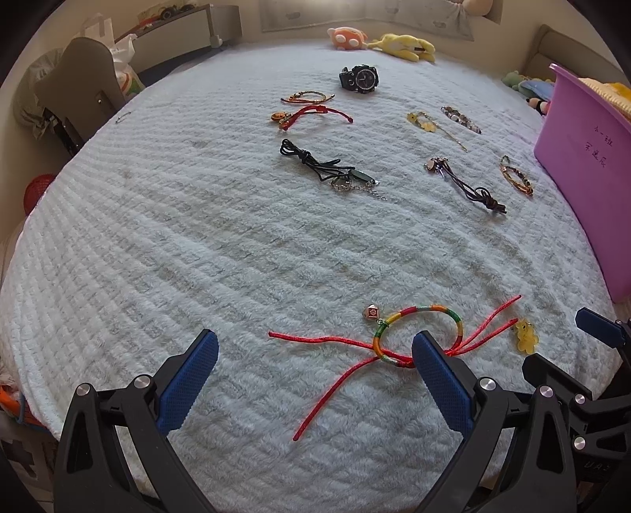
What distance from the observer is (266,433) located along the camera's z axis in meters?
0.100

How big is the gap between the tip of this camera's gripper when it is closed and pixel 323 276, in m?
0.033

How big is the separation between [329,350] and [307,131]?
0.225 metres

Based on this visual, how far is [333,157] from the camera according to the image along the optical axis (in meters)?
0.212

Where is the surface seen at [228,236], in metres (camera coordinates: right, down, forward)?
(-0.063, -0.020, 0.164)

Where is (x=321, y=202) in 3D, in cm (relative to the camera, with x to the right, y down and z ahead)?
(0.4, -4.6, 17.9)

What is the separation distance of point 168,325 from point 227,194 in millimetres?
114

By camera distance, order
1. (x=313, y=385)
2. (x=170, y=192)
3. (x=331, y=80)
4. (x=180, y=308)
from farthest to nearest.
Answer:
(x=331, y=80) → (x=170, y=192) → (x=180, y=308) → (x=313, y=385)

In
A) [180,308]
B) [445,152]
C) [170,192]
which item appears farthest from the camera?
[445,152]

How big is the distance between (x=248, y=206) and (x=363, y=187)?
0.308ft

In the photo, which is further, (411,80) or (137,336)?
(411,80)

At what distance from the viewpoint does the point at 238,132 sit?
0.248 m

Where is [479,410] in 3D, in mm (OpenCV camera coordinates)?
(54, 49, 55)

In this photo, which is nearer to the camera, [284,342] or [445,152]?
[284,342]

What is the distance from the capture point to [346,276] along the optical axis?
14.7 cm

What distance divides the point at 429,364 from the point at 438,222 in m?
0.117

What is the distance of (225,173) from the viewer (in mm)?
202

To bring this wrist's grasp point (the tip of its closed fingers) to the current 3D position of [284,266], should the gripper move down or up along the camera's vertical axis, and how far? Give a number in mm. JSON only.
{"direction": "up", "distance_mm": 33}

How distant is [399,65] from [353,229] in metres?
0.669

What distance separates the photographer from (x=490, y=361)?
114 mm

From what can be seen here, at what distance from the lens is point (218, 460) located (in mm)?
90

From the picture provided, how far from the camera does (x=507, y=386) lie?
103 mm

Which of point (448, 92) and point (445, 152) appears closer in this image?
point (445, 152)

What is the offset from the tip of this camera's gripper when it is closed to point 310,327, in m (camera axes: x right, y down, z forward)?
(-0.002, 0.000, 0.000)

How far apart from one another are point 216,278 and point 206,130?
23.0 centimetres

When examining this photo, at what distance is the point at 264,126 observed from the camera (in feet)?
0.827

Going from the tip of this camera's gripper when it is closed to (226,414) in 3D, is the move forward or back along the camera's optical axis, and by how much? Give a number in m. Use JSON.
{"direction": "back", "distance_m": 0.027}
